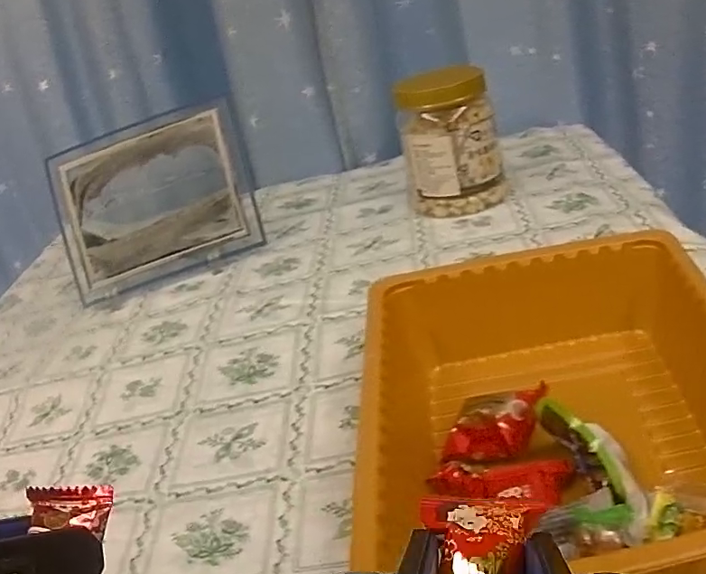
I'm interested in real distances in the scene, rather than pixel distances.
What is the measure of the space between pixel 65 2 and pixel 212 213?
45.9 cm

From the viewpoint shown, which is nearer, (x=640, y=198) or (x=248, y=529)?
(x=248, y=529)

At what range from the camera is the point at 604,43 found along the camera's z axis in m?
0.89

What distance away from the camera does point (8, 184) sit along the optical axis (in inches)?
38.77

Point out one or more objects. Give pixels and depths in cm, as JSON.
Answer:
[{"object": "bright red snack", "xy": [483, 562], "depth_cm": 12.9}]

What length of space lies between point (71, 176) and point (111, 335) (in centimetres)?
18.9

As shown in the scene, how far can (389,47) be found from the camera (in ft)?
3.00

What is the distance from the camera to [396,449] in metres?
0.34

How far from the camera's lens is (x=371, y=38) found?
88.5cm

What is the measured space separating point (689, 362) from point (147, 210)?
1.834 ft

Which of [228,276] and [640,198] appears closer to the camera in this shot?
[640,198]

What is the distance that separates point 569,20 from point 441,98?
31.5 centimetres

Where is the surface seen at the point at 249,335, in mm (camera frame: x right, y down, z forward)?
(-89, 40, 575)

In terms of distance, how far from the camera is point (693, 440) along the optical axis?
1.122 ft

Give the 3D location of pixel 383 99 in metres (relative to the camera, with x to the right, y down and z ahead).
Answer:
(0.035, -0.261, 0.922)

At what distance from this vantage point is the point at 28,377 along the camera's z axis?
2.067ft

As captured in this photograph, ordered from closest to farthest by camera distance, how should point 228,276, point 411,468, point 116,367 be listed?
point 411,468 → point 116,367 → point 228,276

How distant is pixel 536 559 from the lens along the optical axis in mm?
113
